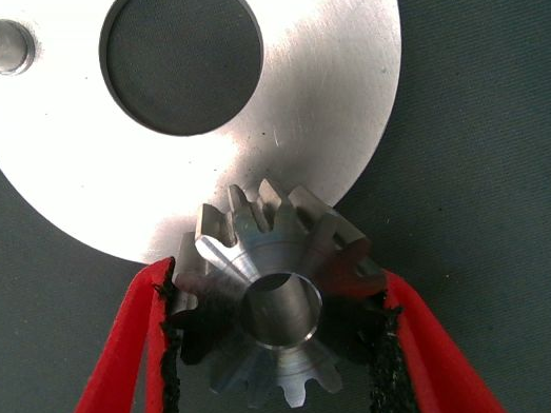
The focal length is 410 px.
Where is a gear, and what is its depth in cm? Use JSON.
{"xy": [262, 267], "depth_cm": 7.7}
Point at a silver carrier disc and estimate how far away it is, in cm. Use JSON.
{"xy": [122, 185], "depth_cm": 13.0}
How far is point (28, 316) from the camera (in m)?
0.143
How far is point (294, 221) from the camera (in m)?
0.081
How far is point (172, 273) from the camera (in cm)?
8.7
